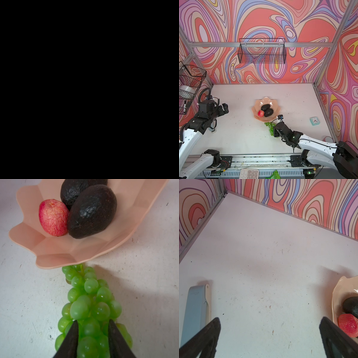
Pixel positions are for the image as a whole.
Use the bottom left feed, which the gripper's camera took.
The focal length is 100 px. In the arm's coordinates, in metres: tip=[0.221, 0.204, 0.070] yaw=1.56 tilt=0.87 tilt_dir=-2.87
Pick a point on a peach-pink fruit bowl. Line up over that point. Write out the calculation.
Peach-pink fruit bowl: pixel (54, 259)
Going straight down, the gripper lands at: (103, 319)
Error right in the image ≈ -0.056 m
Error up in the image ≈ 0.074 m
Image right, in the arm's axes = (cos(yaw), sin(yaw)) = (cos(1.56), sin(1.56)) = (0.011, 1.000)
Image up, in the arm's axes = (-sin(yaw), cos(yaw)) = (-1.000, 0.011)
Move = error right · image right + error up · image up = -0.056 · (0.011, 1.000) + 0.074 · (-1.000, 0.011) = (-0.075, -0.055) m
Target = tip + move = (0.221, 0.204) + (-0.075, -0.055) = (0.146, 0.149) m
Length of the move = √((-0.075)² + (-0.055)²) = 0.093 m
Lined up before moving (within 0.02 m)? 0.093 ≥ 0.02, so no
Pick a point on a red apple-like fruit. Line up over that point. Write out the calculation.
Red apple-like fruit: pixel (53, 218)
Going straight down, the gripper lands at: (103, 319)
Error right in the image ≈ -0.068 m
Error up in the image ≈ 0.146 m
Image right, in the arm's axes = (cos(yaw), sin(yaw)) = (cos(1.56), sin(1.56)) = (0.011, 1.000)
Image up, in the arm's axes = (-sin(yaw), cos(yaw)) = (-1.000, 0.011)
Move = error right · image right + error up · image up = -0.068 · (0.011, 1.000) + 0.146 · (-1.000, 0.011) = (-0.147, -0.066) m
Target = tip + move = (0.221, 0.204) + (-0.147, -0.066) = (0.074, 0.138) m
Length of the move = √((-0.147)² + (-0.066)²) = 0.161 m
Lined up before moving (within 0.02 m)? 0.161 ≥ 0.02, so no
